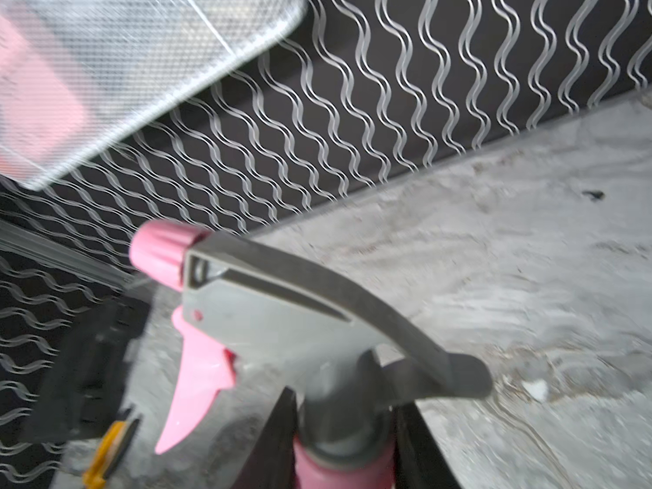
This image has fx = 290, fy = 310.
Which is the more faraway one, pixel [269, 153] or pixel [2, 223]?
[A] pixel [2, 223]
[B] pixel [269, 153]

A

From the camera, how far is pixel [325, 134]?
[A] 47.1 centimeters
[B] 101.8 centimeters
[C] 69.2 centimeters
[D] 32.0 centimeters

A

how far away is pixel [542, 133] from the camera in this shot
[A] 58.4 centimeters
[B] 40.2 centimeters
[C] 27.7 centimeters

B

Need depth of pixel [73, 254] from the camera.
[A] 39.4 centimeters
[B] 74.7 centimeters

B

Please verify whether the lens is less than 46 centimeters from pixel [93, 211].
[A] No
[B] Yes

A

